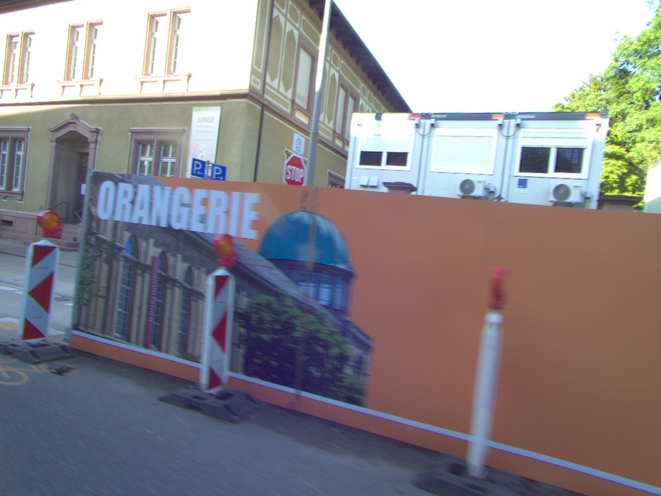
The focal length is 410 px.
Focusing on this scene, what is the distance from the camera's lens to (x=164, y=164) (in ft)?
50.4

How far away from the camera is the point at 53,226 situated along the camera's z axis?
17.6m

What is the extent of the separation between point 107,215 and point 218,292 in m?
1.96

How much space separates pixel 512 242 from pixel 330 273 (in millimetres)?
1492

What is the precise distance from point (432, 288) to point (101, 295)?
144 inches

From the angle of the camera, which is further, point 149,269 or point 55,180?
point 55,180

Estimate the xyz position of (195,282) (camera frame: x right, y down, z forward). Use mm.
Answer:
(-1346, 333, 4173)

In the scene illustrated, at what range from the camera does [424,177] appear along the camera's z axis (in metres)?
12.4

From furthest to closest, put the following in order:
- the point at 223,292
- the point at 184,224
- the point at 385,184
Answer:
the point at 385,184 → the point at 184,224 → the point at 223,292

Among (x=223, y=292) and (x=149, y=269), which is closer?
(x=223, y=292)

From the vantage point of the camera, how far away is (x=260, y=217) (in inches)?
150

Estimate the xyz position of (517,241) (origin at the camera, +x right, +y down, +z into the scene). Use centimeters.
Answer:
(143, -5, 302)

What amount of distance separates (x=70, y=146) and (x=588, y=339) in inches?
802

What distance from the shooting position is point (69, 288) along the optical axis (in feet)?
30.7

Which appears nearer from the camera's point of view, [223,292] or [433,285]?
[433,285]

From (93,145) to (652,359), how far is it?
18.4 metres

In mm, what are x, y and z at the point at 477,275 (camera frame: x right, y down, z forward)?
(1156, 208, 3133)

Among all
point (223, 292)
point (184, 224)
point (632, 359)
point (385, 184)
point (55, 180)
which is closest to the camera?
point (632, 359)

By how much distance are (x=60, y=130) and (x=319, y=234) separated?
59.1 feet

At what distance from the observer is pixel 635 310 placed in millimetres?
2697

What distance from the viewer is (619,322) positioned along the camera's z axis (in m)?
2.73

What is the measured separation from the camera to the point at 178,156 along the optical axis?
14553mm

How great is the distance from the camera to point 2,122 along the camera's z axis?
1925cm
